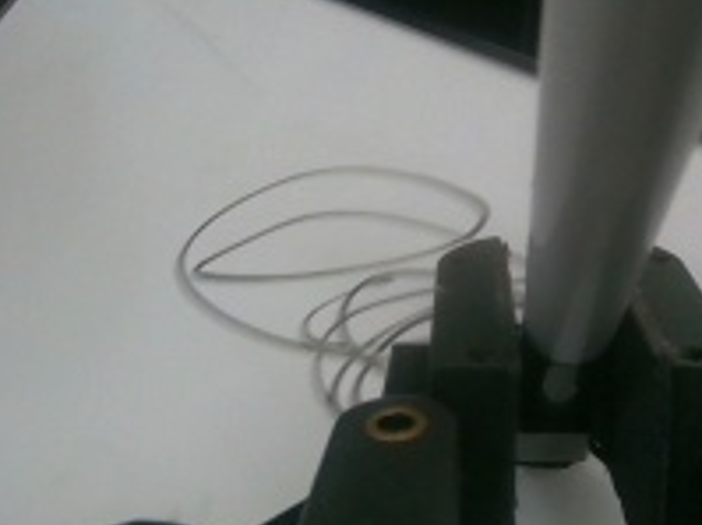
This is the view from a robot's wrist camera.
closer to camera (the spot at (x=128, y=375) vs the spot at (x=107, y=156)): spot at (x=128, y=375)
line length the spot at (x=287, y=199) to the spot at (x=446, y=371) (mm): 95
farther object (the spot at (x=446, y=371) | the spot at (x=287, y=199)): spot at (x=287, y=199)
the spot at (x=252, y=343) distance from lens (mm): 154
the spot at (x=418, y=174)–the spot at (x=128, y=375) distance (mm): 73
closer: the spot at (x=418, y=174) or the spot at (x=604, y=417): spot at (x=604, y=417)
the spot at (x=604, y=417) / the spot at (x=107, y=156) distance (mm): 150
